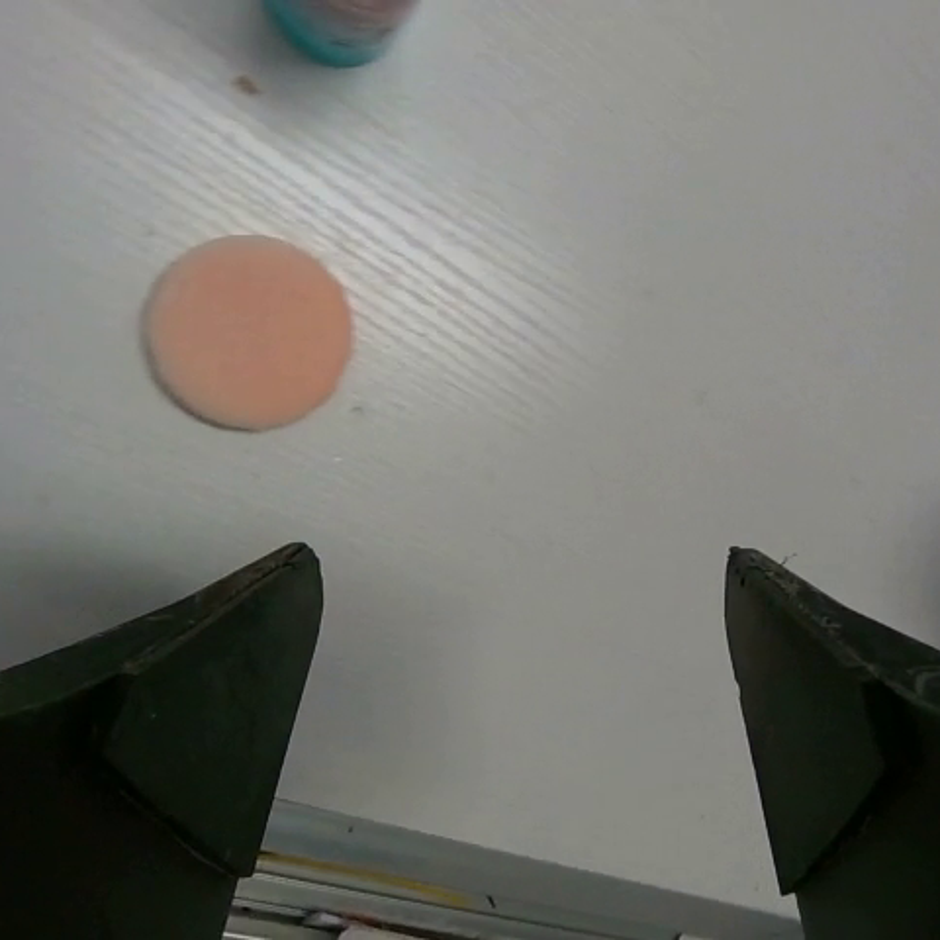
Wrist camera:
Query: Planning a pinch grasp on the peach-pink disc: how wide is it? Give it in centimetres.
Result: 6.2 centimeters.
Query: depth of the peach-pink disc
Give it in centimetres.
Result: 23.4 centimeters.
